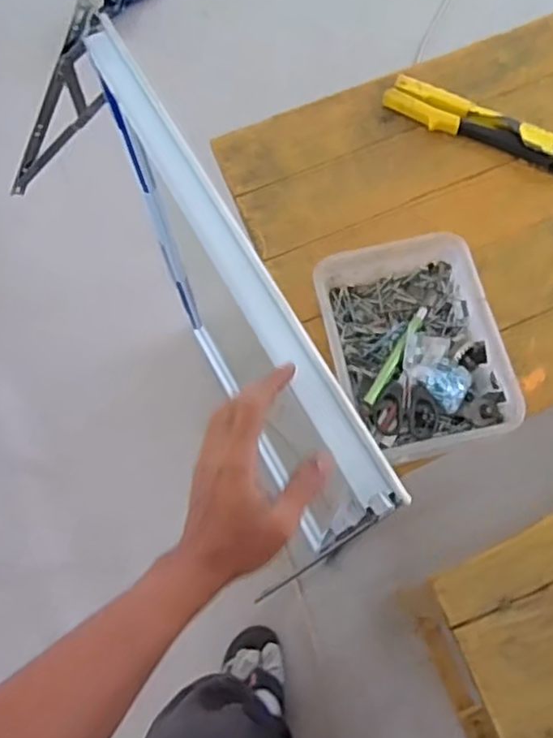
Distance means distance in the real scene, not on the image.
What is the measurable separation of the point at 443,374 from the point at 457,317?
8.0 cm

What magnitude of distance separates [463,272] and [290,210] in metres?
0.228

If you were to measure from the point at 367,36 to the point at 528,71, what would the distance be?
120.1cm

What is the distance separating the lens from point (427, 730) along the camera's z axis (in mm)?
1267

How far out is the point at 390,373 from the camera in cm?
65.0

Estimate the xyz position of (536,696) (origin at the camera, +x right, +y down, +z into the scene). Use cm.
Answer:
(22.8, 28.2, 59.1)

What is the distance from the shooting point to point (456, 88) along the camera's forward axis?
81.8 cm

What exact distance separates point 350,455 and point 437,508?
993mm

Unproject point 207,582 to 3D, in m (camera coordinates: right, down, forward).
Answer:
(-0.047, 0.145, 0.465)

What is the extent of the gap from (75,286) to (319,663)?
5.051ft

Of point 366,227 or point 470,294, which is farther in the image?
point 366,227

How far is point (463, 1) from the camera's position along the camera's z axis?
5.944ft

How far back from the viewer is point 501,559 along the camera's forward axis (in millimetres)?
627

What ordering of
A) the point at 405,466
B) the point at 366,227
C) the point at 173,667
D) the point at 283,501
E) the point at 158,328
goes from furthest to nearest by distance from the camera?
the point at 158,328 → the point at 173,667 → the point at 366,227 → the point at 405,466 → the point at 283,501

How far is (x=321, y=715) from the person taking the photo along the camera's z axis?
1231 mm

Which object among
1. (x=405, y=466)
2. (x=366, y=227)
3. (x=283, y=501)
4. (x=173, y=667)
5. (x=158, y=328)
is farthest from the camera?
(x=158, y=328)

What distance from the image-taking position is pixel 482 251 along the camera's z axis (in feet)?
2.425

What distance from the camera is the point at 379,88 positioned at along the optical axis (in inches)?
32.26

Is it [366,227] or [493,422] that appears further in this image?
[366,227]

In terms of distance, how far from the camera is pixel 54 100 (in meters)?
0.762

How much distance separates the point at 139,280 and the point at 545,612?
1.967 metres

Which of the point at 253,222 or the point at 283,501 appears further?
the point at 253,222

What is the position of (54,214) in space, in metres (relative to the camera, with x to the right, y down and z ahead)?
(-0.707, -0.496, 2.023)
